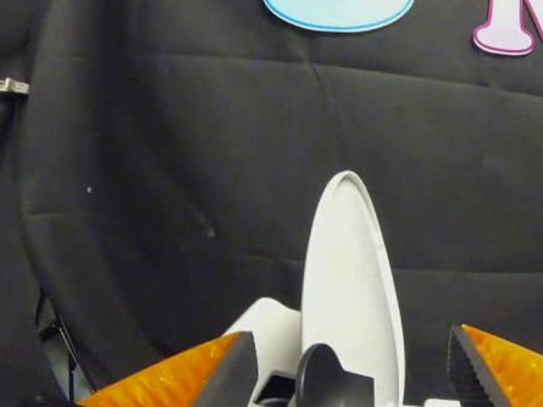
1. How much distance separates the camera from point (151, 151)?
approx. 71.5 centimetres
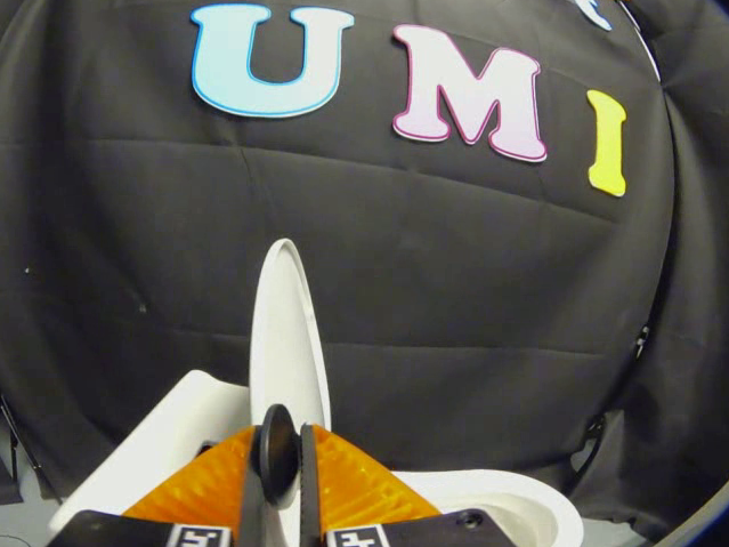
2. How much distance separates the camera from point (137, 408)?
approx. 61.1 centimetres
